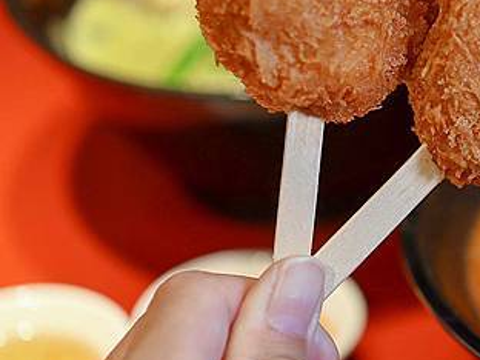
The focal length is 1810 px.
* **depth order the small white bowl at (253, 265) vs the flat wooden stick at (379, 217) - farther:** small white bowl
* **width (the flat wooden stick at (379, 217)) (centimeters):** 1.0
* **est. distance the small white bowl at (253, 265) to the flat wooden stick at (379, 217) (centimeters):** 21.2
